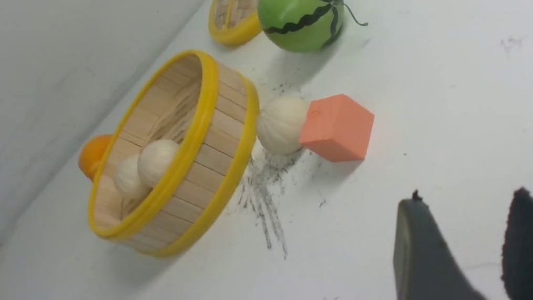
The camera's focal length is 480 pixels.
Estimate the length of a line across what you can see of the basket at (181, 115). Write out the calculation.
Actual size ≈ 20.3 cm
Opposite edges: (113, 240), (240, 73)
Apparent size = √((240 - 113)² + (240 - 73)²) = 210 px
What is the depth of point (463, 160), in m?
0.276
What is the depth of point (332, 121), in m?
0.325
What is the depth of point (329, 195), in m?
0.349
